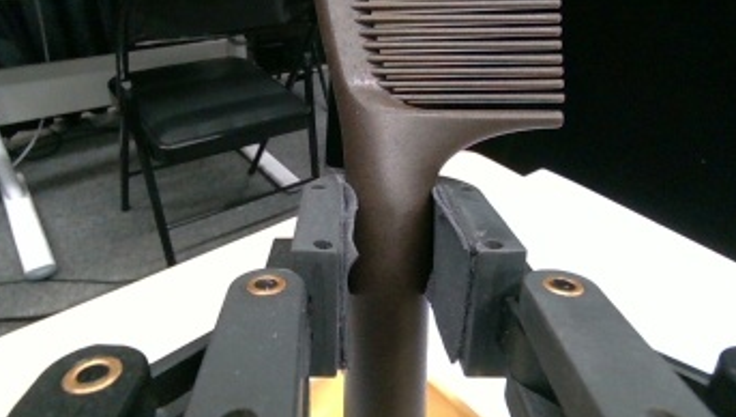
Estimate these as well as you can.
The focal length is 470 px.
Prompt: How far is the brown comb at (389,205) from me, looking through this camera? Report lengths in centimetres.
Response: Looks like 9.9 centimetres.

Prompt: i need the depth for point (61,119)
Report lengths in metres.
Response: Estimated at 1.697 metres.

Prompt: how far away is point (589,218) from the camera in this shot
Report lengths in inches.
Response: Somewhere near 17.7 inches.

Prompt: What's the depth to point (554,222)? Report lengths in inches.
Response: Estimated at 17.1 inches.

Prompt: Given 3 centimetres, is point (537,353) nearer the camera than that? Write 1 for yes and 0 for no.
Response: 0

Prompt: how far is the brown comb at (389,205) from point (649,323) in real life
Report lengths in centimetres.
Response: I'd say 32.6 centimetres.

